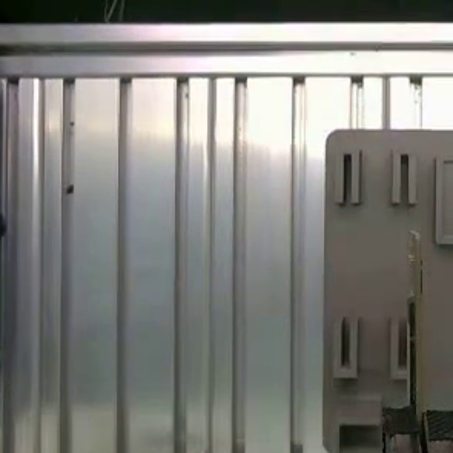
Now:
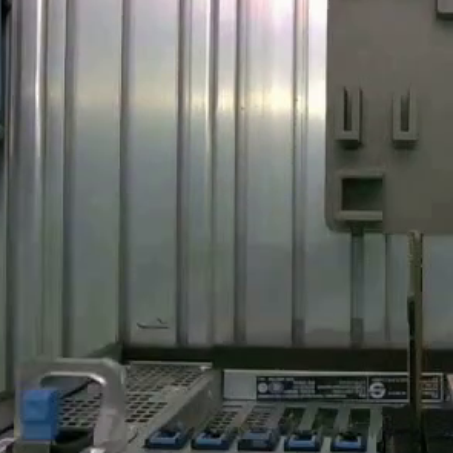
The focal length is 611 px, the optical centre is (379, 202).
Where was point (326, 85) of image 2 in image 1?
[323, 314]
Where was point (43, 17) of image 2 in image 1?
[39, 232]
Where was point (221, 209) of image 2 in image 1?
[219, 428]
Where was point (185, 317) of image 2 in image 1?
out of view
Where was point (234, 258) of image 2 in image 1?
out of view
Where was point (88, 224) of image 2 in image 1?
[85, 441]
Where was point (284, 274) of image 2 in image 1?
out of view
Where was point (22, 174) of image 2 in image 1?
[19, 390]
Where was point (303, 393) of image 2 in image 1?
out of view
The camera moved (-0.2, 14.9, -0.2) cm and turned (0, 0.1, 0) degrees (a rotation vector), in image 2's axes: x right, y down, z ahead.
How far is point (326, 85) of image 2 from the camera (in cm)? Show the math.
Match in image 1: (323, 314)
Lens distortion: small
Corrected for the turn = (323, 314) rotated by (0, -0.1, 0) degrees = (322, 314)
Disparity in y = 314 - 85 = 229 px
Pixels from centre = 314 - 202 = 112 px
Depth = (focal length * move down - pixels from centre * move ahead) / disparity = (611 * 14.9 - 112 * (-0.2)) / 229 = (9103.9 - (-22.4)) / 229 = 9126.3 / 229 = 39.9 cm
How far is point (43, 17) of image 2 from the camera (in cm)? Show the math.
Match in image 1: (39, 232)
Lens distortion: too large to triangulate
Depth by eye ≈ 41.8 cm
